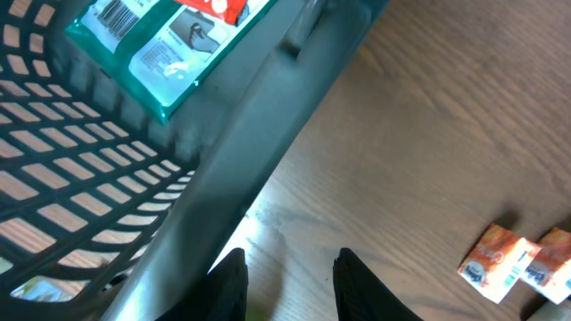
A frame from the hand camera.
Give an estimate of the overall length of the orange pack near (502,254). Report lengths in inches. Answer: I'd put the orange pack near (502,254) at 2.9 in.
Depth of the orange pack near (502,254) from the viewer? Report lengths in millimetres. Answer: About 309 mm.
